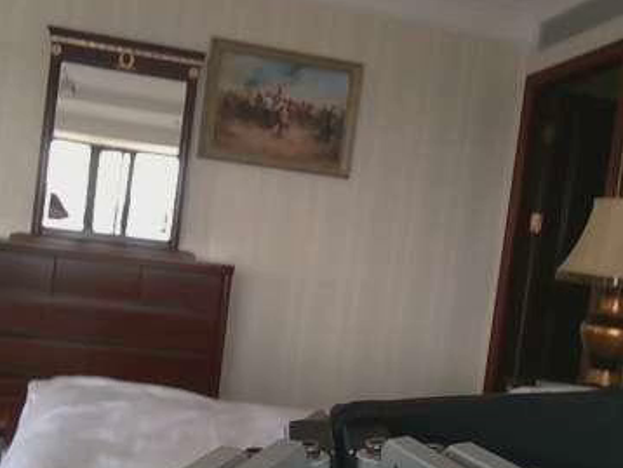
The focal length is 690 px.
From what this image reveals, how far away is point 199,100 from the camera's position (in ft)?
11.269

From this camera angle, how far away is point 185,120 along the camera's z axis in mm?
3388

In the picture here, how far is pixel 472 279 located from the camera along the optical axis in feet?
12.565

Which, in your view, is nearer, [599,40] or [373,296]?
[599,40]

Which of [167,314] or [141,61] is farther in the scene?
[141,61]

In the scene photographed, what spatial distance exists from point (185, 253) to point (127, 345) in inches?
26.02

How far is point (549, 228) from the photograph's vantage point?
144.62 inches

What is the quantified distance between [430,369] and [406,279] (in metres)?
0.527

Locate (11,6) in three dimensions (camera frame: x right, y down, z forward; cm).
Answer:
(-141.0, -106.9, 322.8)

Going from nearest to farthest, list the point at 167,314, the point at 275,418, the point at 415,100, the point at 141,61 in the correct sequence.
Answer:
the point at 275,418 → the point at 167,314 → the point at 141,61 → the point at 415,100

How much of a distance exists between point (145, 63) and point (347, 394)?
198.1 cm

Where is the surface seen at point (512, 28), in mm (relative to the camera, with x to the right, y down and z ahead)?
(1106, -1129, 3867)

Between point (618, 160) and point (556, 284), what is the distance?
866mm

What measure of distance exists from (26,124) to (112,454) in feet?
8.368

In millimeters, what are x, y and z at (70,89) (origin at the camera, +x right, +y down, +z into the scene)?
(-1139, -681, 3243)

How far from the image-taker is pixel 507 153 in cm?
387.6

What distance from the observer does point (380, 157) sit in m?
3.690

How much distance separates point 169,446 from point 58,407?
0.285 metres

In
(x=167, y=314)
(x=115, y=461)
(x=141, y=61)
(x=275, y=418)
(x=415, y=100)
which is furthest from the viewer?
(x=415, y=100)

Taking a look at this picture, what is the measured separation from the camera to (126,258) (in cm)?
290.0

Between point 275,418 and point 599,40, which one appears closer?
point 275,418

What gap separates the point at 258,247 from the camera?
353.1 cm

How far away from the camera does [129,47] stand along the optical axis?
3269 mm
